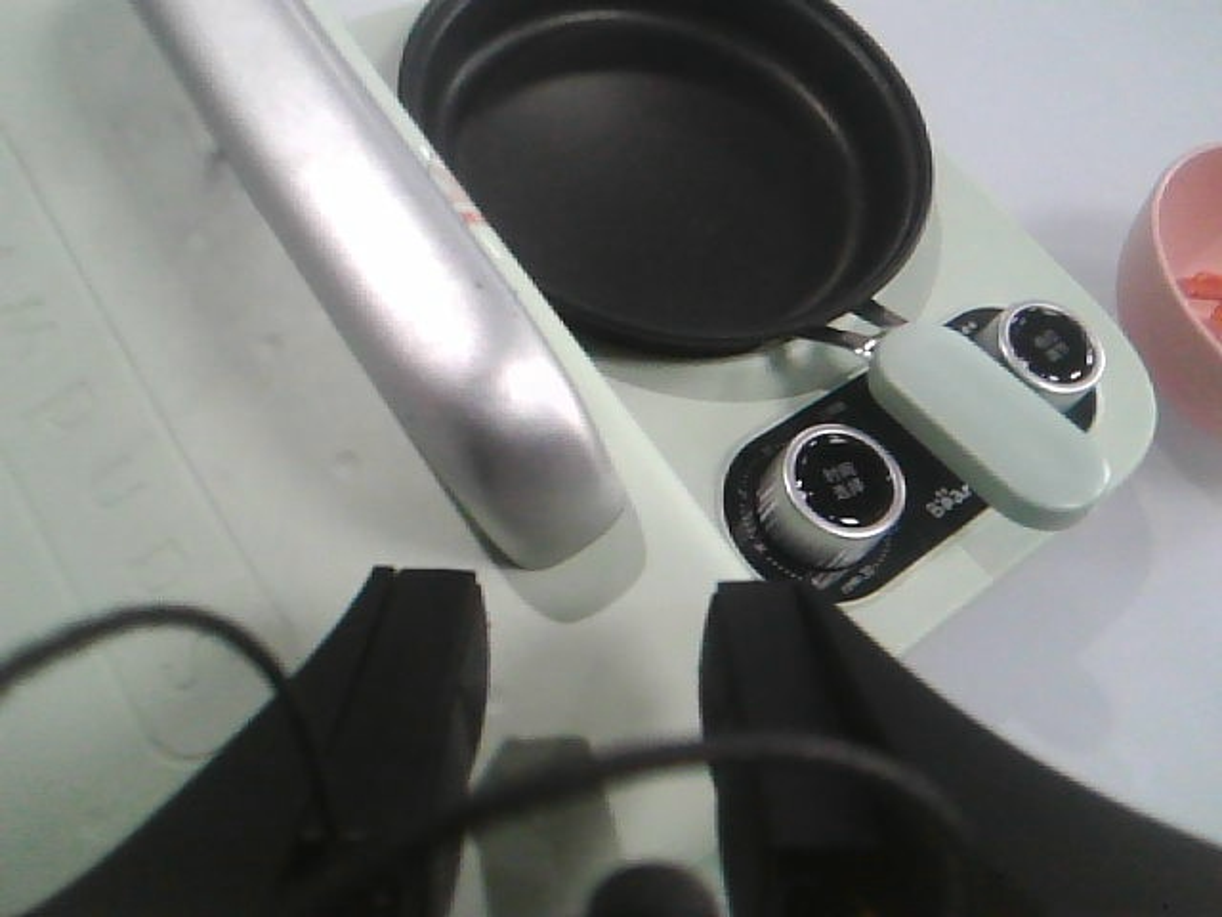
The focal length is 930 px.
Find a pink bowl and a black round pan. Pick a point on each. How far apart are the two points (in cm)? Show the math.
Pink bowl: pixel (1190, 367), depth ≈ 31.6 cm
Black round pan: pixel (701, 172), depth ≈ 31.0 cm
Gap across the image ≈ 17.6 cm
Depth gap = 31.6 - 31.0 = 0.6 cm
Straight-line distance = √(gap across the image² + depth gap²) = √(17.6² + 0.6²) = 17.6 cm
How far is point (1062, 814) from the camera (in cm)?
7.0
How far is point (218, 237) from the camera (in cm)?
17.7
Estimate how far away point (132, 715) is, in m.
0.152
